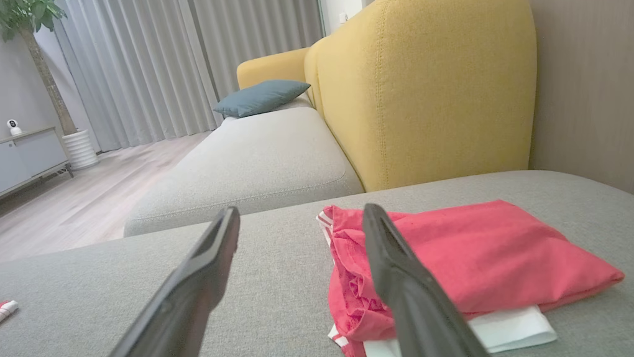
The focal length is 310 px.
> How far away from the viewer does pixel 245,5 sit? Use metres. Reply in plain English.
Roughly 3.42 metres.
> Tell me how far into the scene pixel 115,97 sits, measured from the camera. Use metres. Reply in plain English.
Around 3.55 metres.
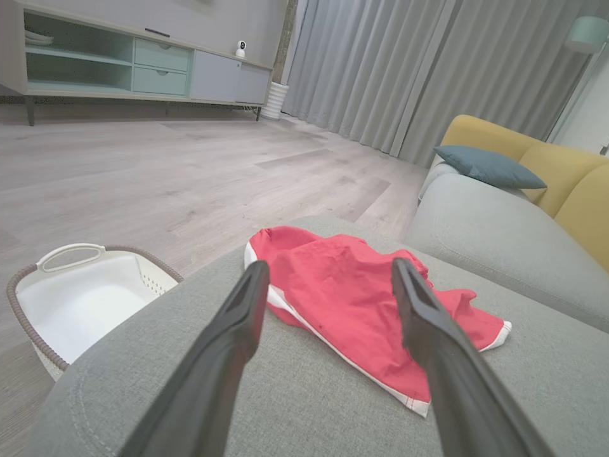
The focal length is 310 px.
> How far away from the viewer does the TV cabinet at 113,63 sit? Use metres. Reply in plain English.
Roughly 1.74 metres.
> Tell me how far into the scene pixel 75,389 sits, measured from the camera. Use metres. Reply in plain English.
Around 0.22 metres.
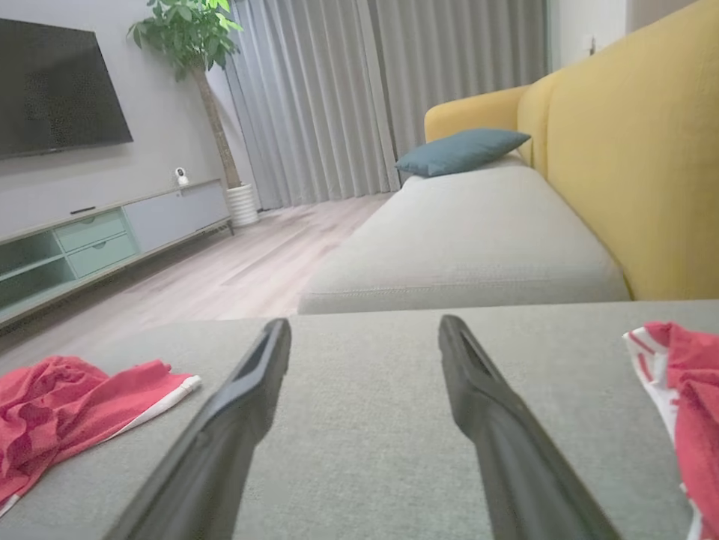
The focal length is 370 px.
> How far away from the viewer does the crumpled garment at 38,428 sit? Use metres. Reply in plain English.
Roughly 0.30 metres.
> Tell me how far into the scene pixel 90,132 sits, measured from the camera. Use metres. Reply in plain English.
Around 2.38 metres.
